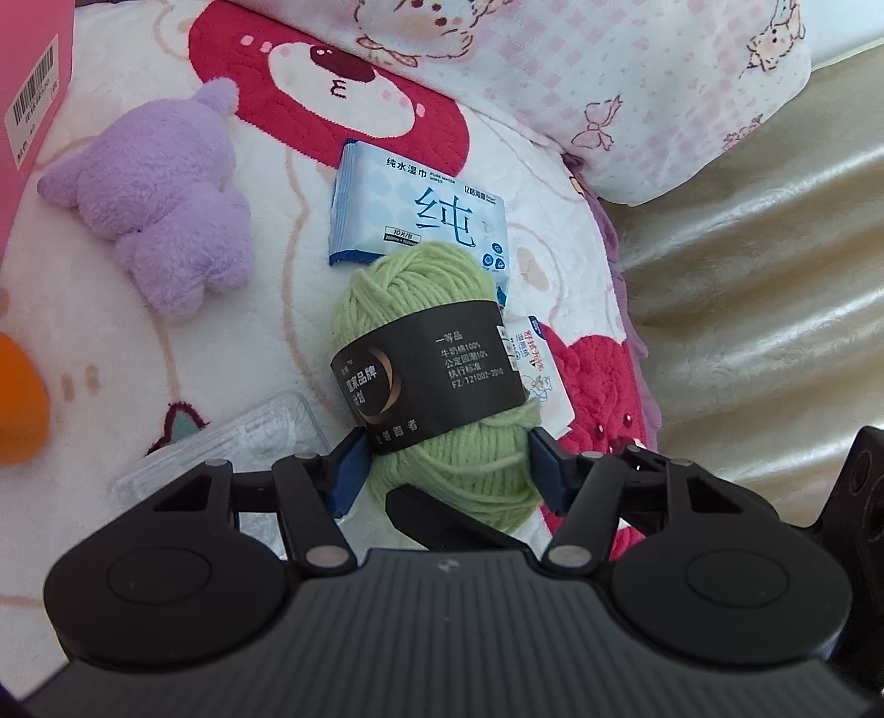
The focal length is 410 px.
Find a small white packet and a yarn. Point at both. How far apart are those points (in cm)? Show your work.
Small white packet: pixel (535, 362), depth: about 25.8 cm
Yarn: pixel (474, 467), depth: about 12.8 cm
Gap across the image: about 5.5 cm
Depth gap = 25.8 - 12.8 = 13.0 cm
Straight-line distance = sqrt(gap across the image^2 + depth gap^2) = sqrt(5.5^2 + 13.0^2) = 14.1 cm
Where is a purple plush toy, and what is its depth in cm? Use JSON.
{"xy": [145, 185], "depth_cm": 11.9}
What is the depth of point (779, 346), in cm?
46.3
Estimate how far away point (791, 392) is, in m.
0.441
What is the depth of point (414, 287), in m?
0.145
